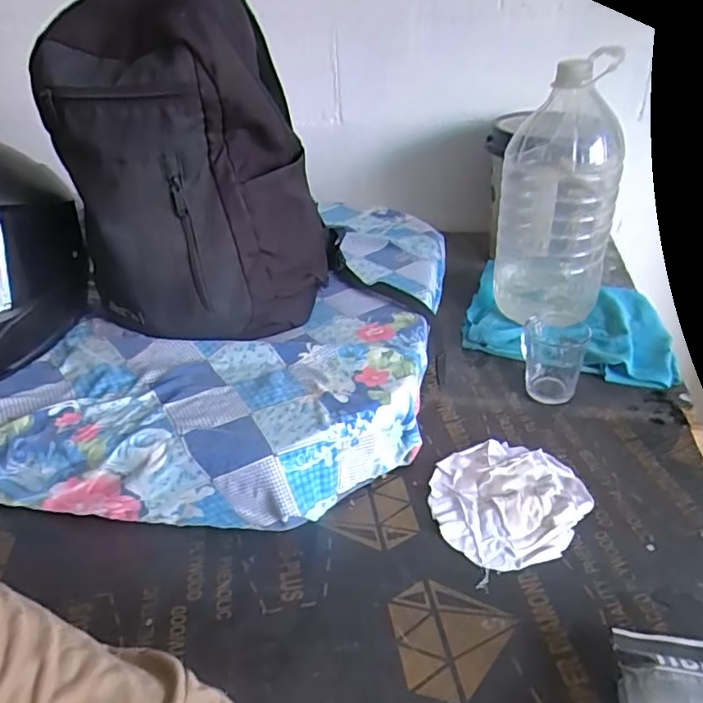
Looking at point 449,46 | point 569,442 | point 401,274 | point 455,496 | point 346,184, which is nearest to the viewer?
point 455,496

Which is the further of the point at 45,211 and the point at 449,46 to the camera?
the point at 449,46

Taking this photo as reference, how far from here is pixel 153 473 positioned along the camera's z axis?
1.970ft

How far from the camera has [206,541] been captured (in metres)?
0.633

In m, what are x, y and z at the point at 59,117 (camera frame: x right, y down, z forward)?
(-0.340, -0.272, 0.671)

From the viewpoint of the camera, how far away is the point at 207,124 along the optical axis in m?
0.641

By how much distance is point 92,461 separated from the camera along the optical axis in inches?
23.90

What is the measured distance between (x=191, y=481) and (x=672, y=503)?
0.532 meters

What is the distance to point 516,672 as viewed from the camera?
507mm

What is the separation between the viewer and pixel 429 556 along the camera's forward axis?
0.608 metres

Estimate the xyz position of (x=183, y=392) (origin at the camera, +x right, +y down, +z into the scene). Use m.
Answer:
(-0.196, 0.048, 0.675)

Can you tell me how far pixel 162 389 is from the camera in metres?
0.680

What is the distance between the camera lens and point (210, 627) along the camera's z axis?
1.799 ft

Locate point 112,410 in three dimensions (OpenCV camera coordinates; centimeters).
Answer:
(-27.2, 6.7, 65.7)

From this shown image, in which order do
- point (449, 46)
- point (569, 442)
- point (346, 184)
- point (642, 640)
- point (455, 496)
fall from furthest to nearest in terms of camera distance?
point (346, 184) > point (449, 46) > point (569, 442) > point (455, 496) > point (642, 640)

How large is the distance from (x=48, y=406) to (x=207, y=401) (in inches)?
7.04

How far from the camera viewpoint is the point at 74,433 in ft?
2.045

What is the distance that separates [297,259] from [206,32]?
0.910 feet

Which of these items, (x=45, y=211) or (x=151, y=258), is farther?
(x=45, y=211)

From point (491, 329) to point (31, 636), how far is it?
0.759 meters

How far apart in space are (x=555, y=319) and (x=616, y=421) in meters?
0.219

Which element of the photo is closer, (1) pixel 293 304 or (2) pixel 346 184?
(1) pixel 293 304

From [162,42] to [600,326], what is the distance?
2.462 feet
